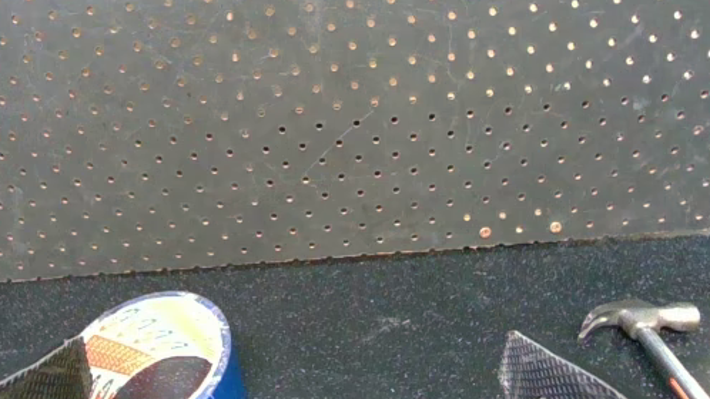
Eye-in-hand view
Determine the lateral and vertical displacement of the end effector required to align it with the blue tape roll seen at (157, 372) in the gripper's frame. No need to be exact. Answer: left: 9 centimetres, down: 15 centimetres
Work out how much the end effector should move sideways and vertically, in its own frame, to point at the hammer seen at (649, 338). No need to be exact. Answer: right: 19 centimetres, down: 11 centimetres
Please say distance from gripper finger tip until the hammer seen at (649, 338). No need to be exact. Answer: 25 centimetres
